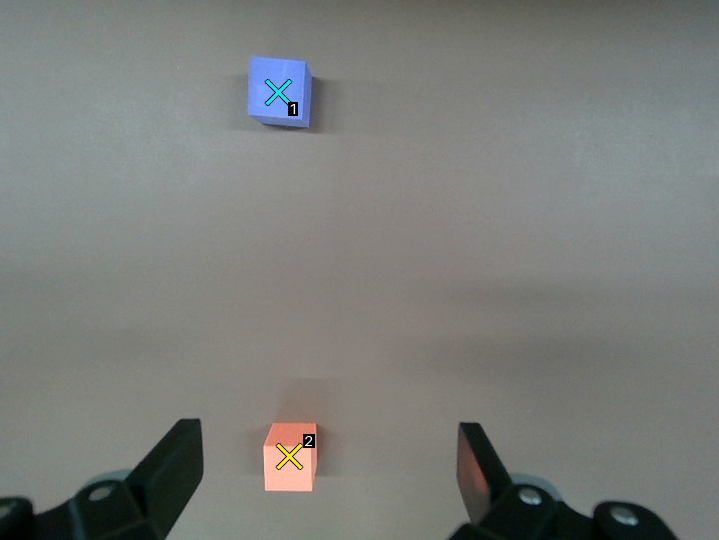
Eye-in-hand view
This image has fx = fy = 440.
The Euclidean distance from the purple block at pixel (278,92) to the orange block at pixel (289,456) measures 43.2 cm.
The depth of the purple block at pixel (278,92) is 47.1 cm.
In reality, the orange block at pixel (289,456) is 6.8 cm wide.
